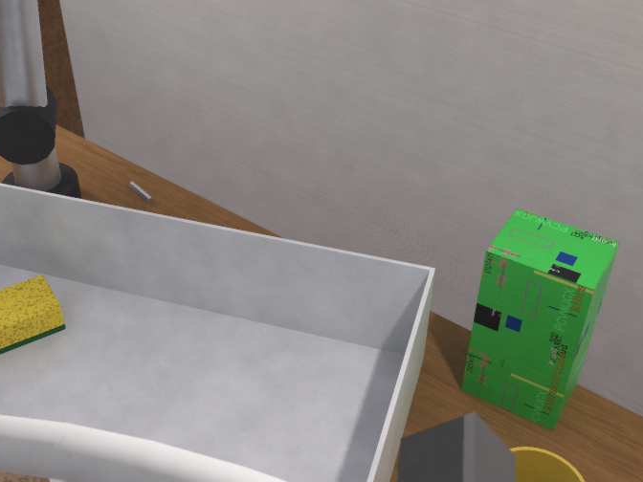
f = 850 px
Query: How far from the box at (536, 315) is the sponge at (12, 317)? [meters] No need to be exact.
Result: It's about 0.51 metres.
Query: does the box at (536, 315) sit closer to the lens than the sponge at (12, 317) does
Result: Yep
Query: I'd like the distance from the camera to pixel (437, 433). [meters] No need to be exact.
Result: The camera is 0.24 metres from pixel (437, 433).
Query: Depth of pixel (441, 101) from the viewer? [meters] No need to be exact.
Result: 1.21 metres, roughly.
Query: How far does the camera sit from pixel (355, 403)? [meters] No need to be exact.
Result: About 0.82 metres.
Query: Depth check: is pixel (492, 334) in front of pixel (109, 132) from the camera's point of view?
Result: Yep
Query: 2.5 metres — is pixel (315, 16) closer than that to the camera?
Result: Yep
